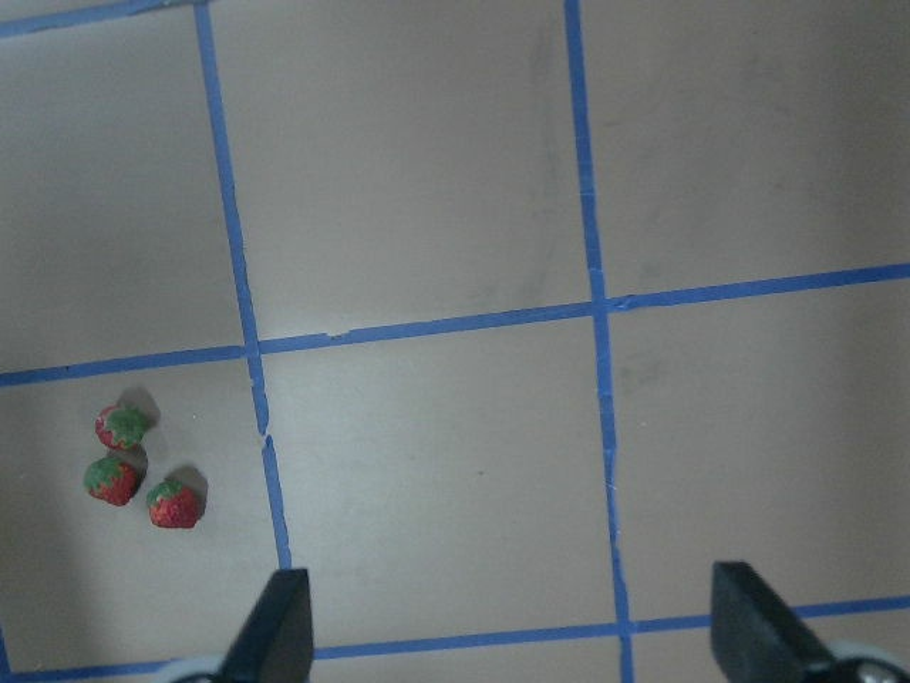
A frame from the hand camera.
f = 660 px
**Determine the axial distance between the fingertips and the strawberry at (111, 483). Measure in centimetres.**
29 cm

**Tell me the sideways distance I'd have to cover to line up with the strawberry at (111, 483). Measure in centimetres.**
left by 25 cm

